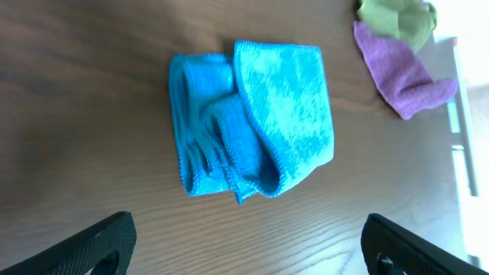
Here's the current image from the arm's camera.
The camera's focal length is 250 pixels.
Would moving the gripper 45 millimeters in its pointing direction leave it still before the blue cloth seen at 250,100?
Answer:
yep
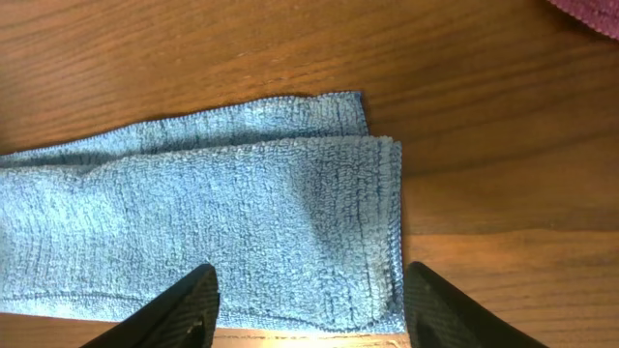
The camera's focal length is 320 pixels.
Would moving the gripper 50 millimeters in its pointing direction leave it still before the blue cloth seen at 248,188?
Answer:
yep
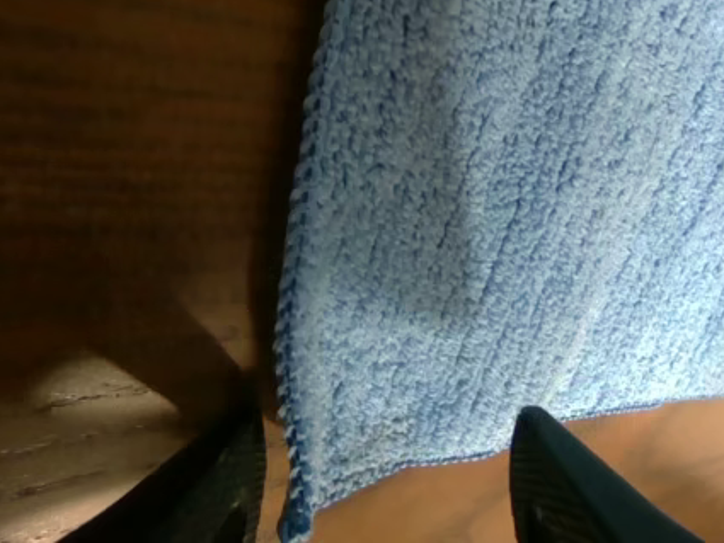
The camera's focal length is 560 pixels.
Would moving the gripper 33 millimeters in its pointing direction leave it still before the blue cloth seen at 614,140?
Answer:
yep
